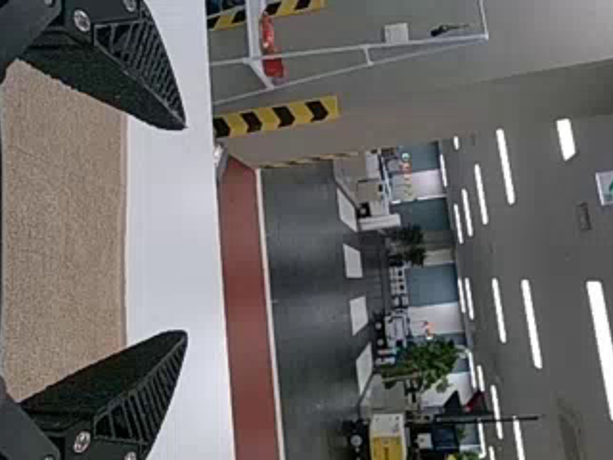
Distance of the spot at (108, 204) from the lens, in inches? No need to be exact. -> Around 17 in
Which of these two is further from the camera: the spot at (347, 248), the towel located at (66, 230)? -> The spot at (347, 248)
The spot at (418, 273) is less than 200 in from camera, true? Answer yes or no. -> No
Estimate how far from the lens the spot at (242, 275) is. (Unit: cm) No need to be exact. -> Around 282 cm
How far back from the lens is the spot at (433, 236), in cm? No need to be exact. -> Around 1036 cm
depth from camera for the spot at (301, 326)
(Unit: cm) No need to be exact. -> Around 399 cm
